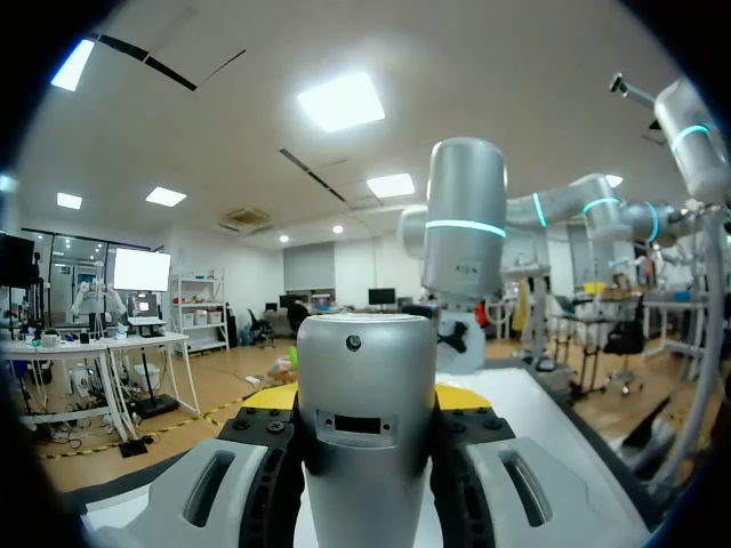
If I'm looking through this camera, how far away is the spot at pixel (x=537, y=413)? 1.1 feet
What's the range from the camera to the spot at pixel (x=540, y=299)? 6.2 feet
So how far away from us is the spot at pixel (x=319, y=228) in this picture? 16.0 feet
Find out if the spot at pixel (x=382, y=143) is farther than 10 feet from the camera
Write 1 for yes and 0 for no. 0
What is the distance between the camera and the spot at pixel (x=575, y=327)? 9.1 feet
Who's closer to the camera, the spot at pixel (x=260, y=450) or the spot at pixel (x=417, y=380)? the spot at pixel (x=260, y=450)
